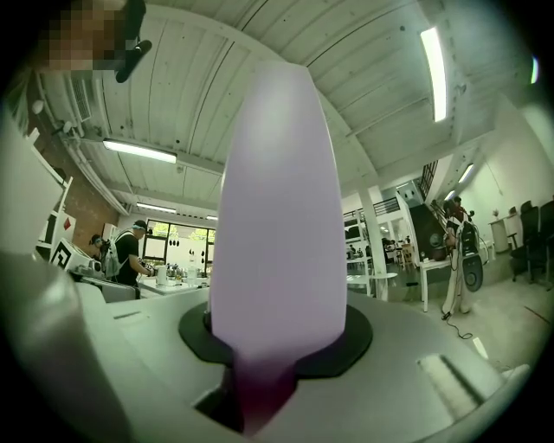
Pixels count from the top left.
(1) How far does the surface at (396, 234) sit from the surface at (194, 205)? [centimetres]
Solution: Close to 916.9 cm.
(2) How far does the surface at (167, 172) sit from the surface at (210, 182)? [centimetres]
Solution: Close to 101.0 cm.
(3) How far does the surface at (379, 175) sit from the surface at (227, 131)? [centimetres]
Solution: Close to 323.5 cm.
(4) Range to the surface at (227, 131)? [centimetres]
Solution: The depth is 166.1 cm.
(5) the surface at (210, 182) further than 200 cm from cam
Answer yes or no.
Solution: yes
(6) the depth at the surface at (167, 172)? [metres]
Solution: 2.283 m or so.
